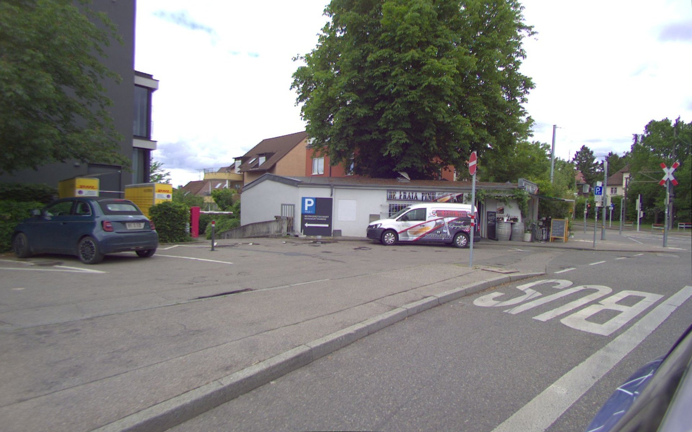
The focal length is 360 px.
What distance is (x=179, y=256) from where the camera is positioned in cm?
964

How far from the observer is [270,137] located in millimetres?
48352

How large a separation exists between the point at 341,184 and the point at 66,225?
1115 centimetres

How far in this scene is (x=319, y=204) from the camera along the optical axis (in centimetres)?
1734

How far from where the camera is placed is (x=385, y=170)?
953 inches

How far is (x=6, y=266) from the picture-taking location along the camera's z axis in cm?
745

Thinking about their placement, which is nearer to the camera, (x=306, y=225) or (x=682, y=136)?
(x=306, y=225)

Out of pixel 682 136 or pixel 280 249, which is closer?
pixel 280 249

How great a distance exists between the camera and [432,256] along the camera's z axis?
11.3 m

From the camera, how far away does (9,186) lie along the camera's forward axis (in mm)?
13125

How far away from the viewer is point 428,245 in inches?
586

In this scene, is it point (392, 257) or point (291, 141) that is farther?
point (291, 141)

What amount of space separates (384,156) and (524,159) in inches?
667

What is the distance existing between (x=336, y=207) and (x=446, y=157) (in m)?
8.48

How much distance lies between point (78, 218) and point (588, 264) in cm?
1402

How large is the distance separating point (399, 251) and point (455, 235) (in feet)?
11.8

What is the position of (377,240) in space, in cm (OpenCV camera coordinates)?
(167, 127, 1659)

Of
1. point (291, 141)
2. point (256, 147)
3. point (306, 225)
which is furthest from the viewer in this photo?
point (256, 147)

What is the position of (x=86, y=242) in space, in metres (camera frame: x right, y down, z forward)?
(-5.78, 0.66, 8.11)

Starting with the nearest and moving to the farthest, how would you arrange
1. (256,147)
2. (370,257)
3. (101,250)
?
(101,250)
(370,257)
(256,147)

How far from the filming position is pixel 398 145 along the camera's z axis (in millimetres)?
17683

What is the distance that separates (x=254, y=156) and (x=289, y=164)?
23.8ft

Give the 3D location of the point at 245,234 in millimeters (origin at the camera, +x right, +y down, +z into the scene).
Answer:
(-5148, 1151, 19326)
